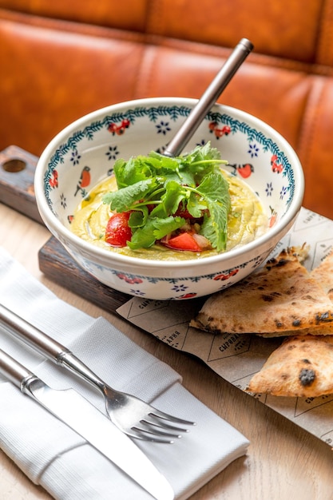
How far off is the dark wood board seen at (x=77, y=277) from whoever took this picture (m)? ~0.644 m
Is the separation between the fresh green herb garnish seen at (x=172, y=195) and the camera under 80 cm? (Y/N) Y
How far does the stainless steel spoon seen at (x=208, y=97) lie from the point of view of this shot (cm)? ~66.5 cm
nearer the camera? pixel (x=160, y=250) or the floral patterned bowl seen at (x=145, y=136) pixel (x=160, y=250)
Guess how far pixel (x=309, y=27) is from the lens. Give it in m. ~0.840 m
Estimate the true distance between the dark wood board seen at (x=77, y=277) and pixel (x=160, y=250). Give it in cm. ~7.6 cm
